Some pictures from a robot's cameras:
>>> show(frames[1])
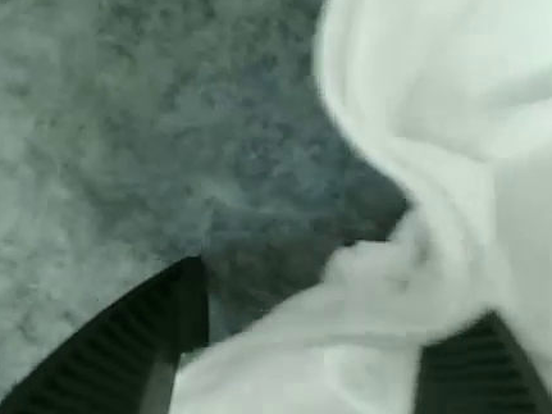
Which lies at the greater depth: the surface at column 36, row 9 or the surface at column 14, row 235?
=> The surface at column 14, row 235
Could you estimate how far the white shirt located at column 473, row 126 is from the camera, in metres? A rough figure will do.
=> Approximately 0.10 m
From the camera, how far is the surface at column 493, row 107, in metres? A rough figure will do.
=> Approximately 0.10 m
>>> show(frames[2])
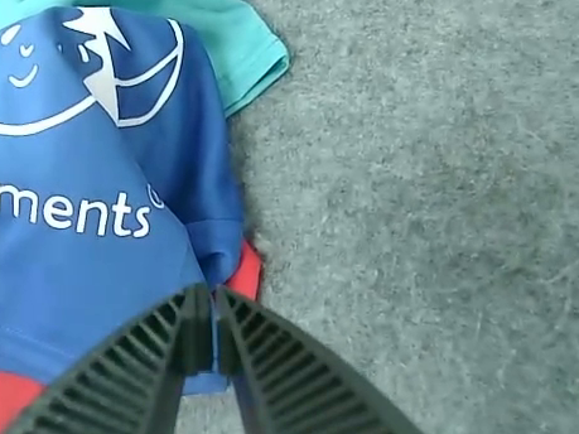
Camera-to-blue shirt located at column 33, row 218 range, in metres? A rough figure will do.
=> Approximately 0.23 m
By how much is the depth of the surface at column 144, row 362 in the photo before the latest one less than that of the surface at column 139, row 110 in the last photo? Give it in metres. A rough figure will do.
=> 0.17 m
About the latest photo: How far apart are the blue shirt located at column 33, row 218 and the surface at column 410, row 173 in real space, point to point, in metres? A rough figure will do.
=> Approximately 0.20 m
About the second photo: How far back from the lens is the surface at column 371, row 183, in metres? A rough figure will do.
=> Approximately 0.32 m
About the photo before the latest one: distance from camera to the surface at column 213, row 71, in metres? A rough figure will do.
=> Approximately 0.10 m
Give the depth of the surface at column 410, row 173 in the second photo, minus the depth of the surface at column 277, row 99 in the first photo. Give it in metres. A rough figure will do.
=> 0.21 m
